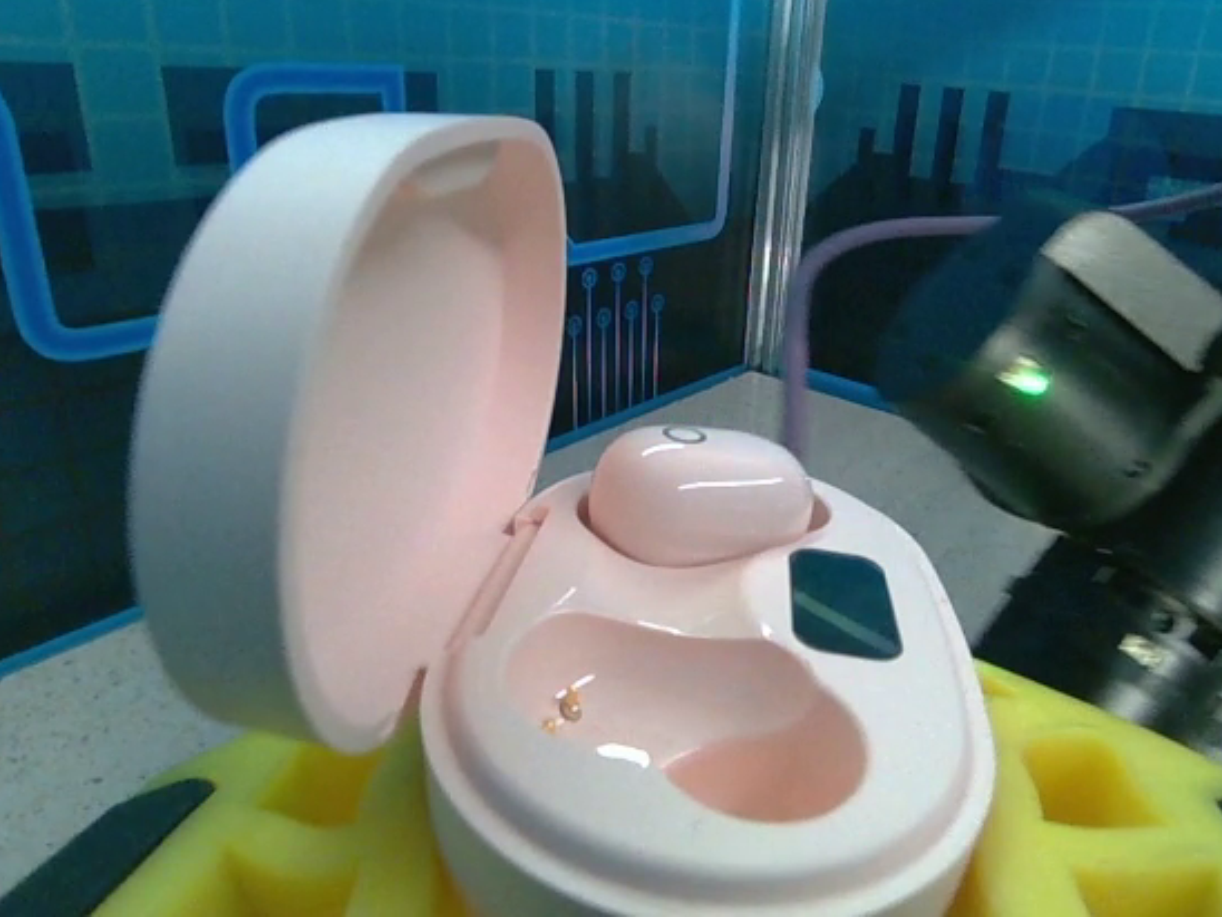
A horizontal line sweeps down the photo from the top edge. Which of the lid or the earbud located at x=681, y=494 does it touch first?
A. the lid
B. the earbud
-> A
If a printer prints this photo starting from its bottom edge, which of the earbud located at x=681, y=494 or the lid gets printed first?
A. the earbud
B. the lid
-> A
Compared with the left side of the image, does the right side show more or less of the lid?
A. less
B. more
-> A
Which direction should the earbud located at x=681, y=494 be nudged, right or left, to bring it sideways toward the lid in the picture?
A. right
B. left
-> B
